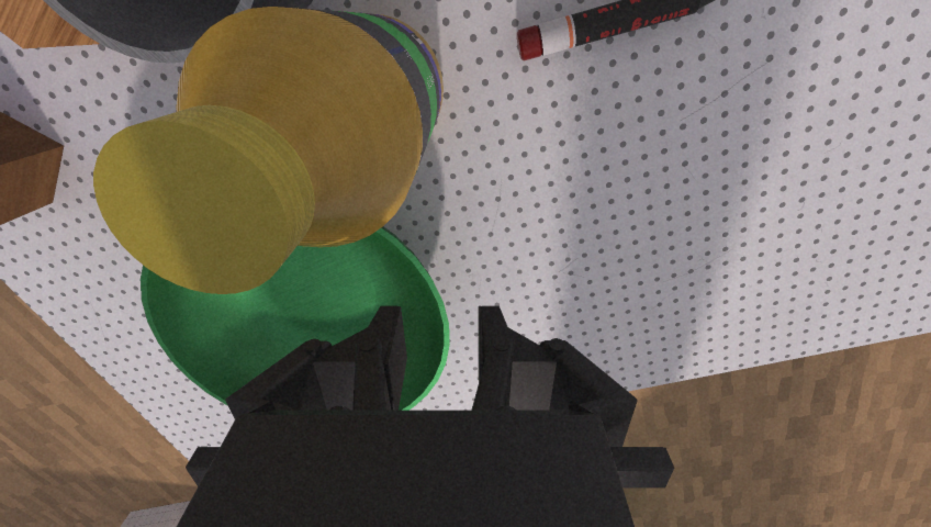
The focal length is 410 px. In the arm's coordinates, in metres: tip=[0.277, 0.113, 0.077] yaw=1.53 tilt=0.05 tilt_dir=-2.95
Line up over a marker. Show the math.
Marker: pixel (599, 24)
Going straight down, the gripper lands at: (454, 209)
Offset right in the picture ≈ 0.062 m
Offset up in the picture ≈ 0.089 m
Picture right, in the arm's axes = (cos(yaw), sin(yaw)) = (cos(1.53), sin(1.53)) = (0.041, 0.999)
Picture up, in the arm's axes = (-sin(yaw), cos(yaw)) = (-0.999, 0.041)
Move = offset right × picture right + offset up × picture up = 0.062 × (0.041, 0.999) + 0.089 × (-0.999, 0.041) = (-0.086, 0.066) m
Target = tip + move = (0.277, 0.113) + (-0.086, 0.066) = (0.191, 0.179) m
Length of the move = √((-0.086)² + 0.066²) = 0.108 m
Lined up before moving (within 0.02 m)? 0.108 ≥ 0.02, so no
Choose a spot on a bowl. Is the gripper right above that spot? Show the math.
Bowl: pixel (300, 313)
Going straight down, the gripper lands at: (454, 209)
Offset right in the picture ≈ -0.099 m
Offset up in the picture ≈ -0.069 m
Picture right, in the arm's axes = (cos(yaw), sin(yaw)) = (cos(1.53), sin(1.53)) = (0.041, 0.999)
Picture up, in the arm's axes = (-sin(yaw), cos(yaw)) = (-0.999, 0.041)
Move = offset right × picture right + offset up × picture up = -0.099 × (0.041, 0.999) + (-0.069) × (-0.999, 0.041) = (0.065, -0.102) m
Target = tip + move = (0.277, 0.113) + (0.065, -0.102) = (0.342, 0.011) m
Length of the move = √(0.065² + (-0.102)²) = 0.121 m
Lined up (within 0.02 m)? 0.121 ≥ 0.02, so no
